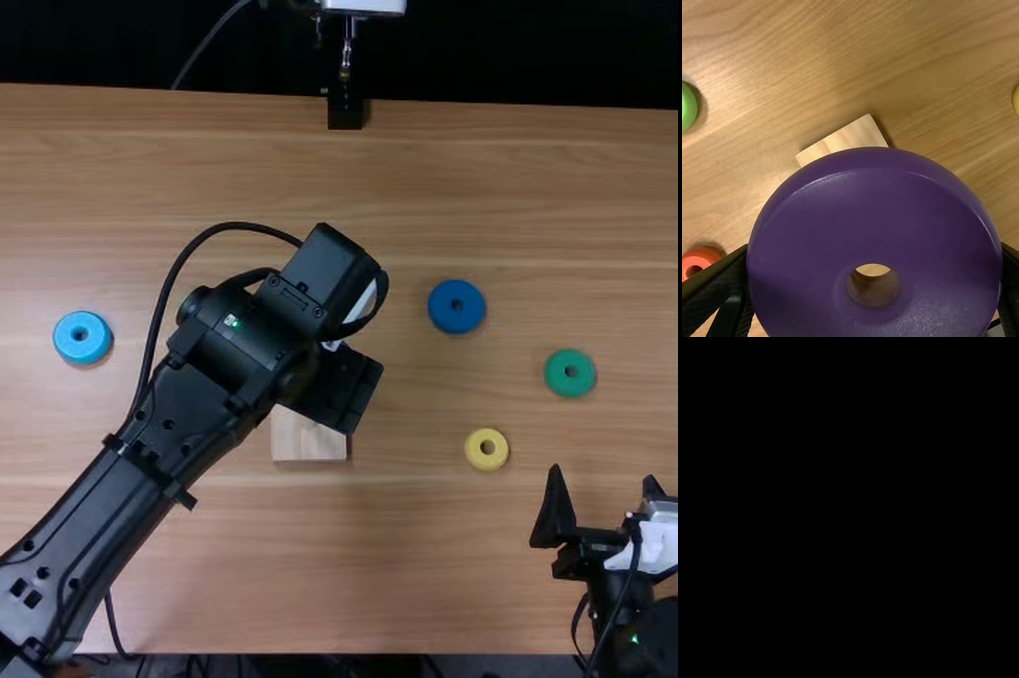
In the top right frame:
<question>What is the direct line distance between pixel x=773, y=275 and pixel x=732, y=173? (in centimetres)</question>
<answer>24.1 cm</answer>
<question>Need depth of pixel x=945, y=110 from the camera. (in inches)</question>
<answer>11.1 in</answer>
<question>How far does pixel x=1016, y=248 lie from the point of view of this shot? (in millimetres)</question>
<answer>304 mm</answer>
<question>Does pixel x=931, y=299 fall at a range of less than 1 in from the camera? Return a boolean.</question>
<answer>false</answer>
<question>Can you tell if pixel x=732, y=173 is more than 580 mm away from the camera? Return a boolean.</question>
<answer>false</answer>
